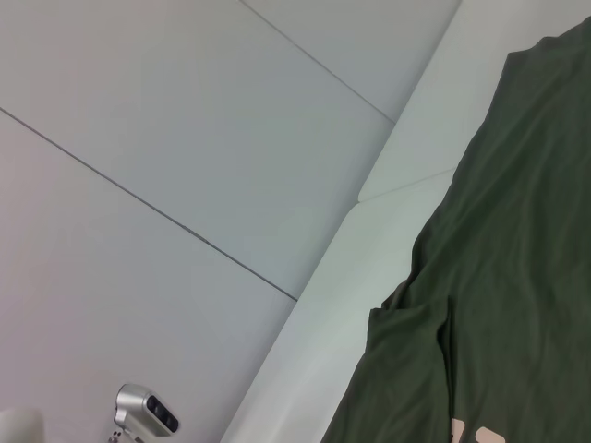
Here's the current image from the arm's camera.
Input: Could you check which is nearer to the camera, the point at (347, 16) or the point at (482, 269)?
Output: the point at (482, 269)
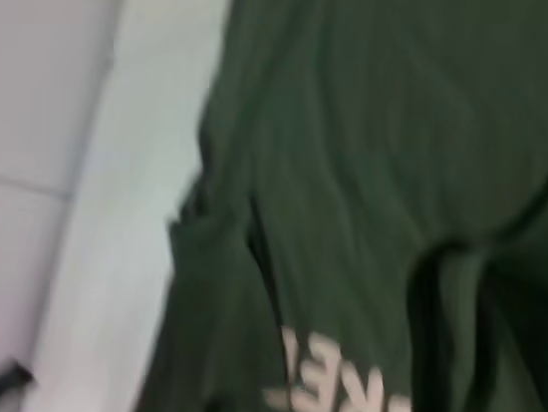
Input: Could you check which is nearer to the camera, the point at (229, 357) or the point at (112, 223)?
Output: the point at (229, 357)
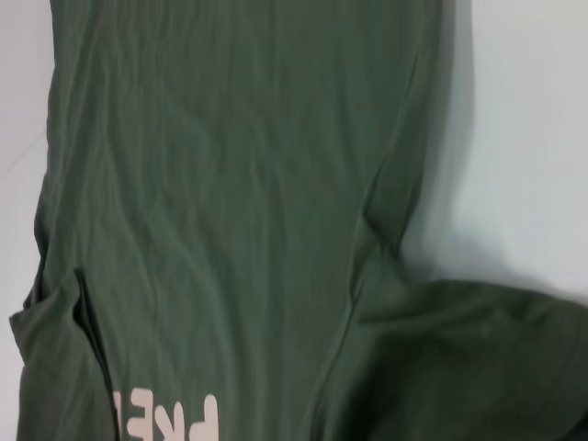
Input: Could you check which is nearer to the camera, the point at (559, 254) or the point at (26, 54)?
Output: the point at (559, 254)
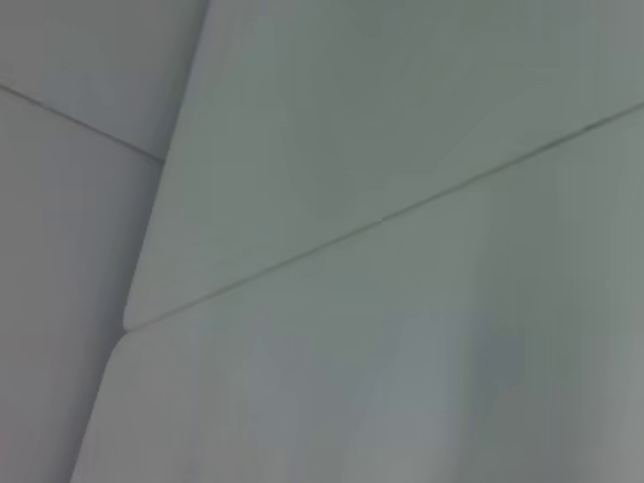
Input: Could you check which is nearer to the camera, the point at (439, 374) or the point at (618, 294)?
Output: the point at (618, 294)
